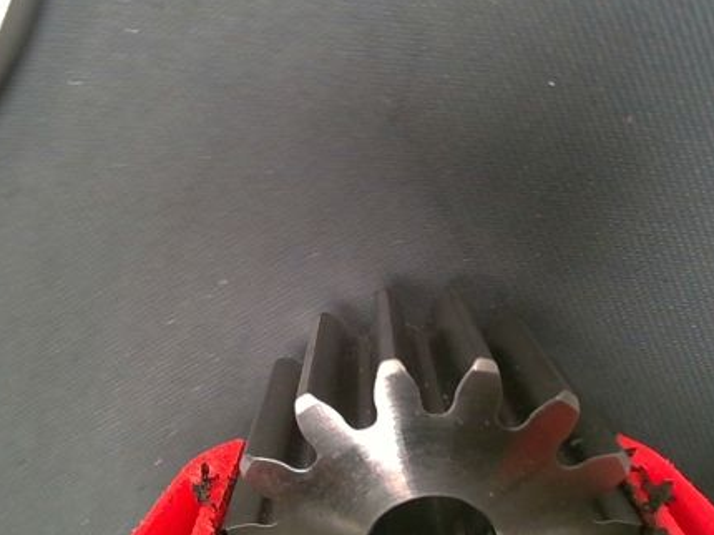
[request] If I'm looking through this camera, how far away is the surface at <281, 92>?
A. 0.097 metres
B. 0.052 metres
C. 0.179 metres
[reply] A.
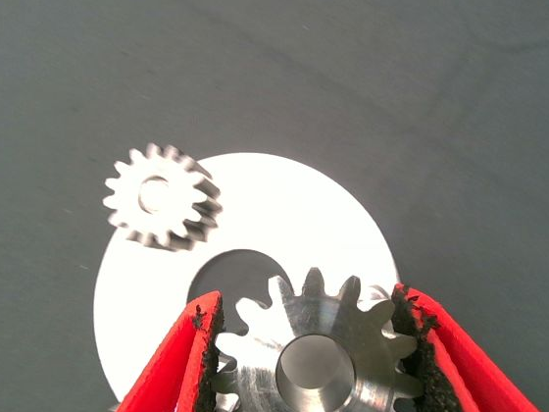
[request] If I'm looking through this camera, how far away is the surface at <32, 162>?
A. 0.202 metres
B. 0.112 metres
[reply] A.
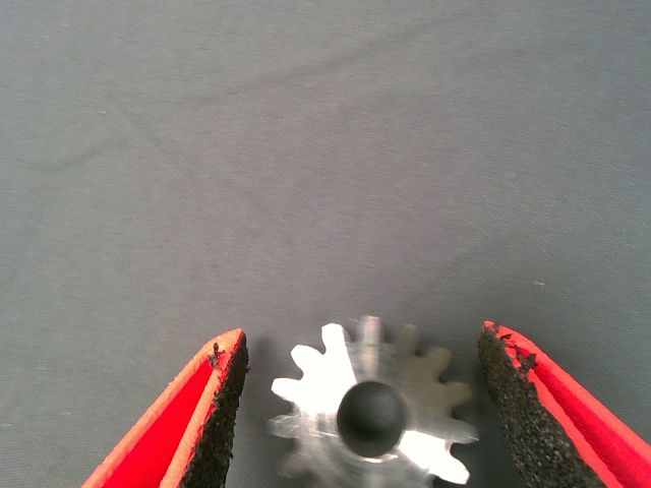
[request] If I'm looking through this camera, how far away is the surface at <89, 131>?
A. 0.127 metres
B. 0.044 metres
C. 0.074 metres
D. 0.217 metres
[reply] A.
